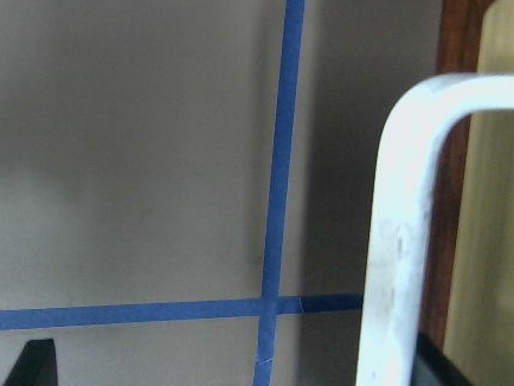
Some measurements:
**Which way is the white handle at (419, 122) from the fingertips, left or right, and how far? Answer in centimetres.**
4.8 centimetres to the right to line up with the white handle at (419, 122).

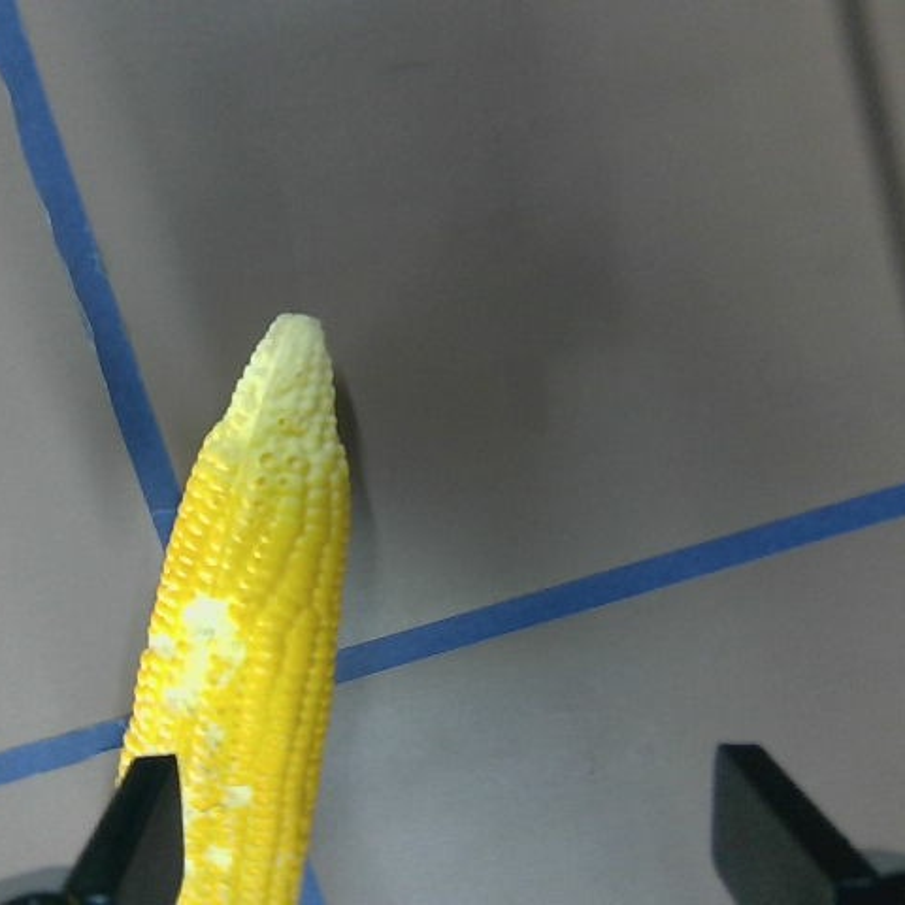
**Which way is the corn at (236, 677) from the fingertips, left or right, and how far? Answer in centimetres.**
4.6 centimetres to the left to line up with the corn at (236, 677).

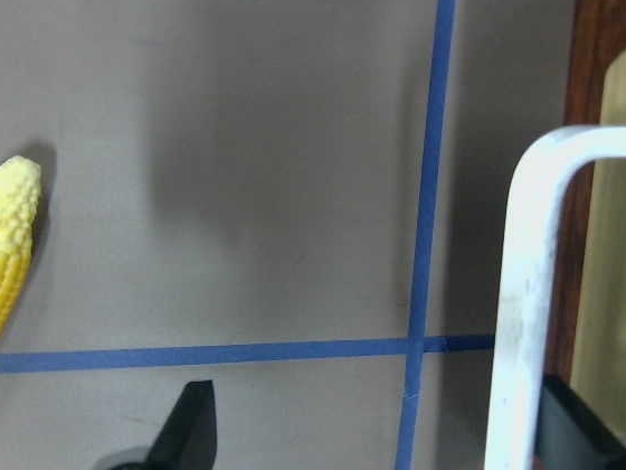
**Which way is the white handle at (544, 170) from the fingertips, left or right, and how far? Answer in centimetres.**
4.3 centimetres to the right to line up with the white handle at (544, 170).

